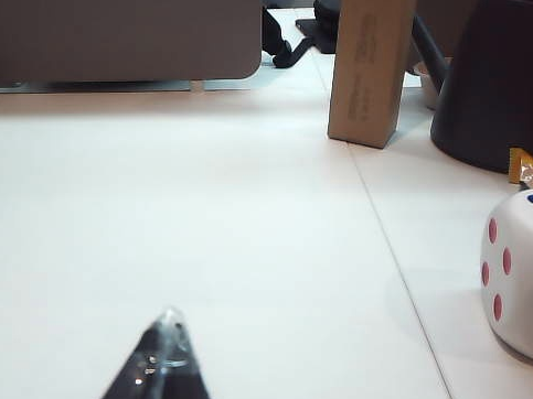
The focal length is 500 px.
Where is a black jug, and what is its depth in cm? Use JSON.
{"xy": [499, 95], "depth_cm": 50.6}
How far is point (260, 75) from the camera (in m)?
0.871
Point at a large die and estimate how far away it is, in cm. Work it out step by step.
Location: (521, 234)
Opposite edges: (520, 192), (520, 351)
Size in pixels = 351 - 192 = 159 px
Actual size ≈ 9.4 cm
Distance = focal length · actual size / size in pixels = 500 · 9.4 / 159 = 29.6 cm
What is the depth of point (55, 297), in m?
0.370
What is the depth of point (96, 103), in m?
0.763
